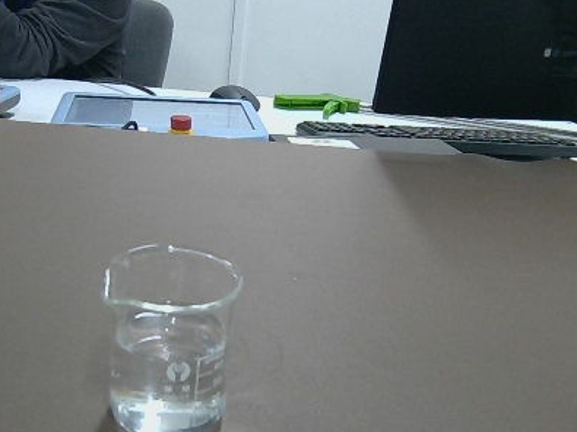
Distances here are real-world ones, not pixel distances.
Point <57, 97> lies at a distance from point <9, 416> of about 97.7 centimetres.
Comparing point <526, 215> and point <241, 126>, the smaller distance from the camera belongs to point <526, 215>.
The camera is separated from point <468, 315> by 37.0 centimetres.
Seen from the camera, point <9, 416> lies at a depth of 24.9 centimetres.
